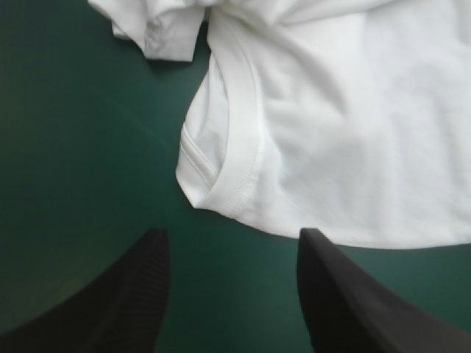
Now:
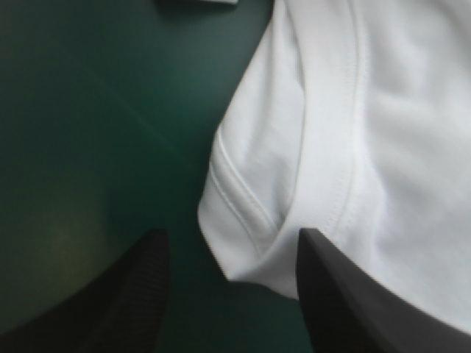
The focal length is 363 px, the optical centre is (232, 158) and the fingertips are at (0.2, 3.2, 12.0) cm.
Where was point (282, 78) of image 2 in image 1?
[215, 94]
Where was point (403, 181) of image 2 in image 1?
[287, 143]
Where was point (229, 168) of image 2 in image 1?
[189, 140]
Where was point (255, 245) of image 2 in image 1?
[206, 185]
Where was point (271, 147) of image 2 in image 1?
[211, 128]
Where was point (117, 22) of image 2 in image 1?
[128, 74]
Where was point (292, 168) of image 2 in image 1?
[223, 139]
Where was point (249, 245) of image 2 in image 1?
[203, 185]
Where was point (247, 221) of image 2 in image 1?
[201, 171]
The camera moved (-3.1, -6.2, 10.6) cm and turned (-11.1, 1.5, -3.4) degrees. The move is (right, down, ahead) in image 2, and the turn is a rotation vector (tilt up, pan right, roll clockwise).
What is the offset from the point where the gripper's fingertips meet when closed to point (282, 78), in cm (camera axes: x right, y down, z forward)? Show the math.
In image 1: (215, 94)
Lens distortion: small
Corrected for the turn = (215, 94) rotated by (11.1, -1.5, 3.4) degrees = (210, 17)
Parallax in x = 210 - 282 = -72 px
Pixels from centre = 210 - 232 = -22 px
Depth = (focal length * move right - pixels from centre * move ahead) / parallax = (363 * (-3.1) - (-22) * 10.6) / (-72) = (-1125.3 - (-233.2)) / (-72) = -892.1 / (-72) = 12.4 cm
Right of the camera = (x - centre x) * depth / focal length = (282 - 232) * 12.4 / 363 = 1.7 cm
Down from the camera = (y - centre y) * depth / focal length = (78 - 158) * 12.4 / 363 = -2.7 cm
Offset = (right, down, depth) - fingertips = (1.7, -2.7, 12.4) - (0.2, 3.2, 12.0) = (1.5, -5.9, 0.4) cm
Between the fingers? no
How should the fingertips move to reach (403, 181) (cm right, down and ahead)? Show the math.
In image 1: (287, 143)
Lens distortion: small
Corrected for the turn = (287, 143) rotated by (11.1, -1.5, 3.4) degrees = (282, 74)
Parallax in x = 282 - 403 = -121 px
Pixels from centre = 282 - 232 = 50 px
Depth = (focal length * move right - pixels from centre * move ahead) / parallax = (363 * (-3.1) - 50 * 10.6) / (-121) = (-1125.3 - 530) / (-121) = -1655.3 / (-121) = 13.7 cm
Right of the camera = (x - centre x) * depth / focal length = (403 - 232) * 13.7 / 363 = 6.5 cm
Down from the camera = (y - centre y) * depth / focal length = (181 - 158) * 13.7 / 363 = 0.9 cm
Offset = (right, down, depth) - fingertips = (6.5, 0.9, 13.7) - (0.2, 3.2, 12.0) = (6.3, -2.3, 1.7) cm
Between the fingers? no
